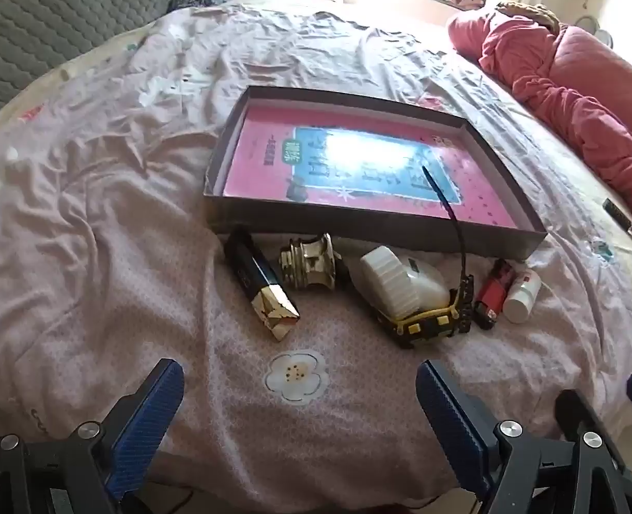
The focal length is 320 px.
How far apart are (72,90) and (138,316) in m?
0.48

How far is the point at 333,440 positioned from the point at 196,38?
77.3cm

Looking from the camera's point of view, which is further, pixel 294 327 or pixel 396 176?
pixel 396 176

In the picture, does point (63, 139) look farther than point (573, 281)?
Yes

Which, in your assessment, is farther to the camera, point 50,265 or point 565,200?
point 565,200

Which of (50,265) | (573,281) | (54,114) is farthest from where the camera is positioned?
(54,114)

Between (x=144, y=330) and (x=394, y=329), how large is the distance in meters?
0.16

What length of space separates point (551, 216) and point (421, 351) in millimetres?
311

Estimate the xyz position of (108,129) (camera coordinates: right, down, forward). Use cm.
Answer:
(-25.0, -16.1, 30.6)

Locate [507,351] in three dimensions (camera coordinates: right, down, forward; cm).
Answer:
(14.8, 7.0, 20.6)

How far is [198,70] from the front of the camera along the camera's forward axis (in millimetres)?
450

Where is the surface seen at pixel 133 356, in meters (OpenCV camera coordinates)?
(-0.112, 0.060, 0.166)

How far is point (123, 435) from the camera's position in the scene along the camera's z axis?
0.198 ft

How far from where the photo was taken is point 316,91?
36.6 centimetres

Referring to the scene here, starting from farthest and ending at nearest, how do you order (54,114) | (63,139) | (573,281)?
(54,114), (63,139), (573,281)

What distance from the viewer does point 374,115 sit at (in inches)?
15.33

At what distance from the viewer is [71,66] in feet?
1.56

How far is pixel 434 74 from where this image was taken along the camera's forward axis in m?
0.61

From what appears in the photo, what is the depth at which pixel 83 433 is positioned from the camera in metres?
0.06

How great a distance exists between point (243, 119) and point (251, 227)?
0.595 ft

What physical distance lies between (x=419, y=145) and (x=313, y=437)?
1.116 feet

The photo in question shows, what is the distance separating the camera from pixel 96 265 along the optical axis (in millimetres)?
198

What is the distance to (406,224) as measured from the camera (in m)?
0.23
